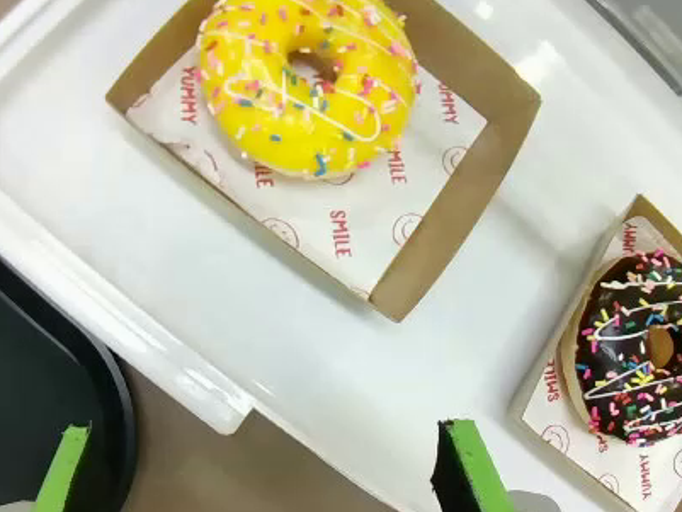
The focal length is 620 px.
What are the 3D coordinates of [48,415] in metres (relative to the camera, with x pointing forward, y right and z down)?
(0.216, -0.112, 0.062)

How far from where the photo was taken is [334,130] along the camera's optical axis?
0.223 meters

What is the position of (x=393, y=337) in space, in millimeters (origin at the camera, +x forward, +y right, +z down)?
(237, 20, 31)

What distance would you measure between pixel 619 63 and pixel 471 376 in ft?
0.564

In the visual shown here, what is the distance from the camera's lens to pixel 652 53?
28.1cm

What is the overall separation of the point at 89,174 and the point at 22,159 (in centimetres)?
3.0

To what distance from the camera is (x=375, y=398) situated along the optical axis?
0.232 meters

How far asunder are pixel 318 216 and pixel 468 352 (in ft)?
0.263

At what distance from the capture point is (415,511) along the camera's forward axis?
0.749 feet

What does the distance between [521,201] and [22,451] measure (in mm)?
227

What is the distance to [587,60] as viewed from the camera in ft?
0.909

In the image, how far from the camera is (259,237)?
23.9 centimetres

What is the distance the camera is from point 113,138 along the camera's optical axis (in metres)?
0.237

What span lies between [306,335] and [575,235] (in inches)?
4.91

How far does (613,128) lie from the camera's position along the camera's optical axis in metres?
0.272

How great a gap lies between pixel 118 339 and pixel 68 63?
124 millimetres

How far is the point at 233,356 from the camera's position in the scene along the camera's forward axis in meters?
0.228

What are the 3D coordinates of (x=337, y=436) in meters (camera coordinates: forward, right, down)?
(0.228, -0.001, 0.068)
